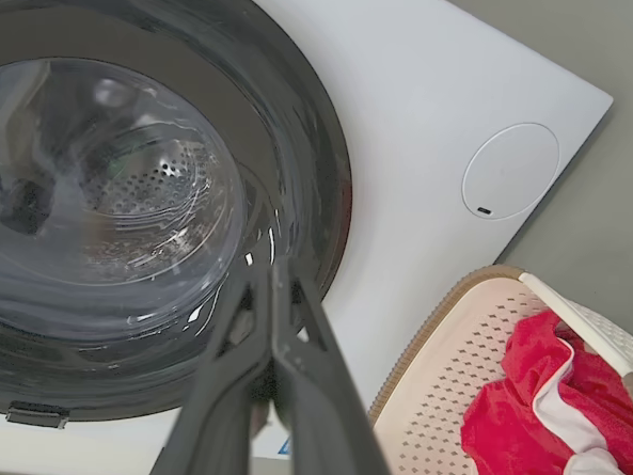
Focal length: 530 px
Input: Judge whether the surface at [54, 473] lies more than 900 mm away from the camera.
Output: Yes.
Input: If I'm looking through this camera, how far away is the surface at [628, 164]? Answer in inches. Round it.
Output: 22 in.
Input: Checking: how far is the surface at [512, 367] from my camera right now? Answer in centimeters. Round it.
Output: 50 cm.
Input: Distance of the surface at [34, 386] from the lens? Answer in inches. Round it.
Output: 21 in.
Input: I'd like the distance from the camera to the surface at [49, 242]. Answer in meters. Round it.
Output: 0.53 m.
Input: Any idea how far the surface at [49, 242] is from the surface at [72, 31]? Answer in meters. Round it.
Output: 0.24 m.
